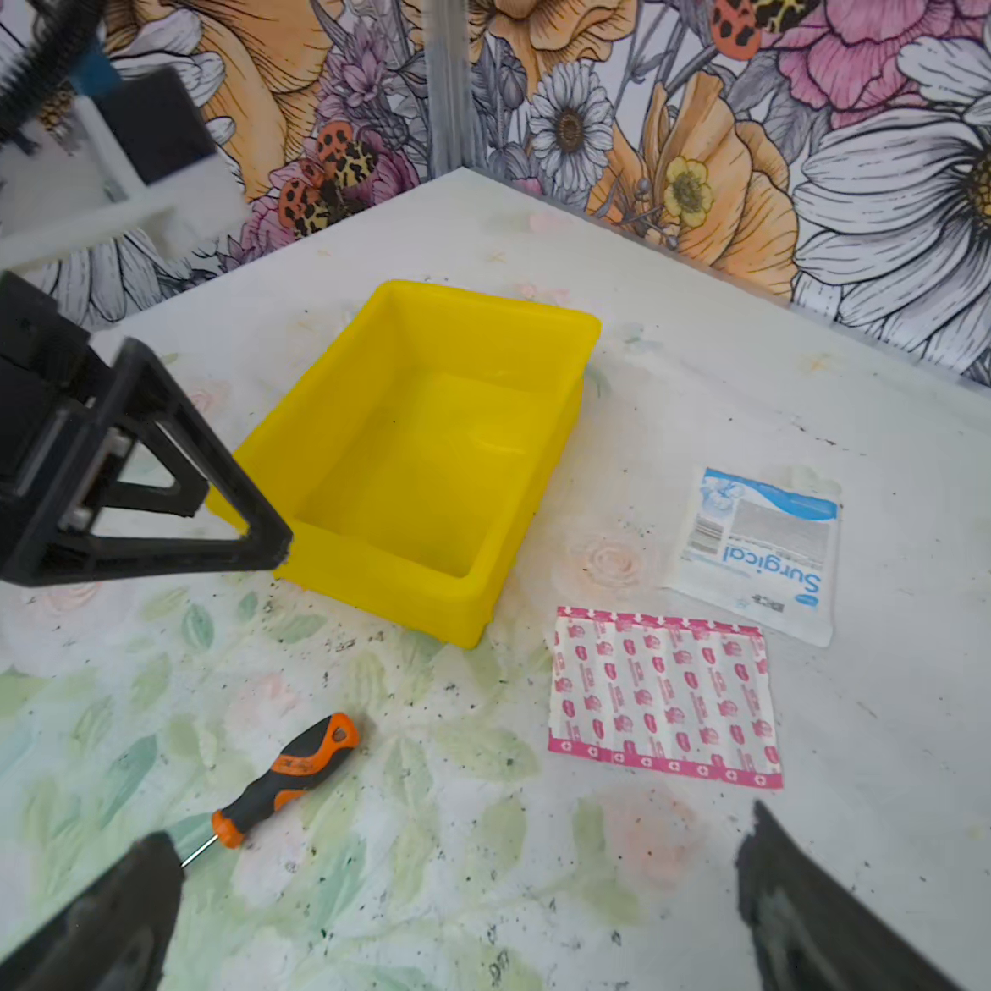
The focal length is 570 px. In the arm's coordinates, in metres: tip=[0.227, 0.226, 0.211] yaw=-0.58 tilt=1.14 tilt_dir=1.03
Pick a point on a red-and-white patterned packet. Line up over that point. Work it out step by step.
Red-and-white patterned packet: at (658, 700)
Spot straight below the gripper: (491, 958)
Offset right in the image ≈ 0.098 m
Offset up in the image ≈ 0.108 m
Image right, in the arm's axes = (cos(yaw), sin(yaw)) = (cos(-0.58), sin(-0.58)) = (0.836, -0.548)
Image up, in the arm's axes = (-sin(yaw), cos(yaw)) = (0.548, 0.836)
Move = offset right × image right + offset up × image up = 0.098 × (0.836, -0.548) + 0.108 × (0.548, 0.836) = (0.141, 0.037) m
Goal = tip + move = (0.227, 0.226) + (0.141, 0.037) = (0.368, 0.263) m
Distance to move = √(0.141² + 0.037²) = 0.146 m
Lined up before the move (within 0.02 m)? 0.146 ≥ 0.02, so no
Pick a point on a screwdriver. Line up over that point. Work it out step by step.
Screwdriver: at (309, 759)
Spot straight below the gripper: (491, 958)
Offset right in the image ≈ -0.088 m
Offset up in the image ≈ 0.078 m
Image right, in the arm's axes = (cos(yaw), sin(yaw)) = (cos(-0.58), sin(-0.58)) = (0.836, -0.548)
Image up, in the arm's axes = (-sin(yaw), cos(yaw)) = (0.548, 0.836)
Move = offset right × image right + offset up × image up = -0.088 × (0.836, -0.548) + 0.078 × (0.548, 0.836) = (-0.031, 0.113) m
Goal = tip + move = (0.227, 0.226) + (-0.031, 0.113) = (0.196, 0.339) m
Distance to move = √((-0.031)² + 0.113²) = 0.117 m
Lined up before the move (within 0.02 m)? 0.117 ≥ 0.02, so no
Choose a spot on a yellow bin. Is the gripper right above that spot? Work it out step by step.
Yellow bin: at (404, 453)
Spot straight below the gripper: (491, 958)
Offset right in the image ≈ -0.053 m
Offset up in the image ≈ 0.299 m
Image right, in the arm's axes = (cos(yaw), sin(yaw)) = (cos(-0.58), sin(-0.58)) = (0.836, -0.548)
Image up, in the arm's axes = (-sin(yaw), cos(yaw)) = (0.548, 0.836)
Move = offset right × image right + offset up × image up = -0.053 × (0.836, -0.548) + 0.299 × (0.548, 0.836) = (0.120, 0.279) m
Goal = tip + move = (0.227, 0.226) + (0.120, 0.279) = (0.347, 0.505) m
Distance to move = √(0.120² + 0.279²) = 0.304 m
Lined up (within 0.02 m)? 0.304 ≥ 0.02, so no
